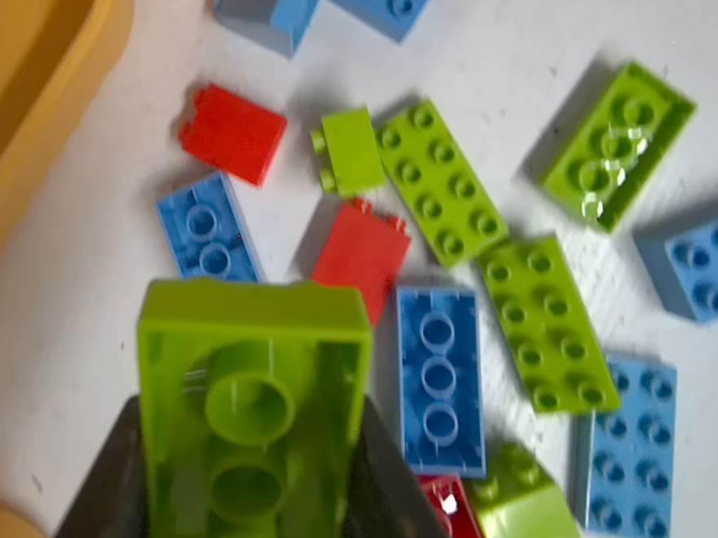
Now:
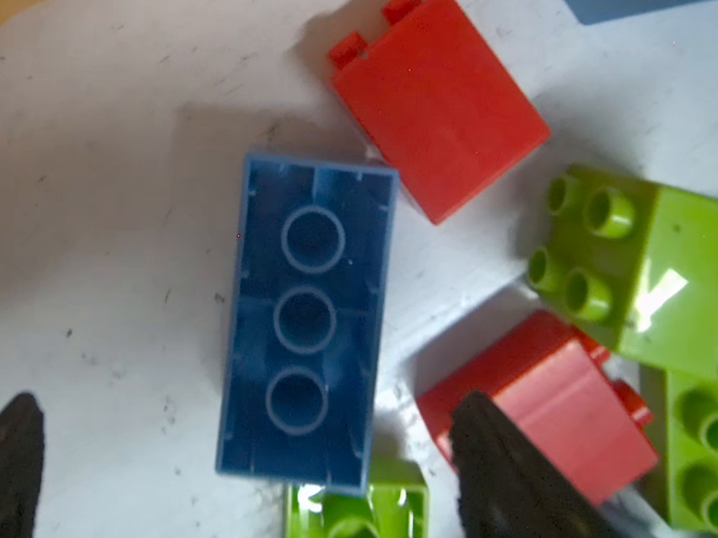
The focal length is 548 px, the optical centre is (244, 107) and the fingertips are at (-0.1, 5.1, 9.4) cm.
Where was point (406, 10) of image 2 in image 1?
[200, 101]
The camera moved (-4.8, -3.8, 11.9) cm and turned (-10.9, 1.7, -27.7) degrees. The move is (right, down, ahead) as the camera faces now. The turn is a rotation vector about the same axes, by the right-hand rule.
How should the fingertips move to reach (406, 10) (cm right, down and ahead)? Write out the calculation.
Same point in image 1: (200, 101)
Lens distortion: small
Without the rotation = (200, 101) rotated by (10.9, -1.7, 27.7) degrees = (216, -25)
Shift in x = 216 − 406 = -190 px
Pixels from centre = 216 − 244 = -28 px
Depth = (focal length × move right − pixels from centre × move ahead) / shift = (548 × (-4.8) − (-28) × 11.9) / (-190) = (-2630.4 − (-333.2)) / (-190) = -2297.2 / (-190) = 12.1 cm
Right of the camera = (x − centre x) × depth / focal length = (406 − 244) × 12.1 / 548 = 3.6 cm
Down from the camera = (y − centre y) × depth / focal length = (10 − 107) × 12.1 / 548 = -2.1 cm
From the fingertips = (right, down, depth) − fingertips = (3.6, -2.1, 12.1) − (-0.1, 5.1, 9.4) = (3.7, -7.2, 2.7) cm
Between the fingers? no
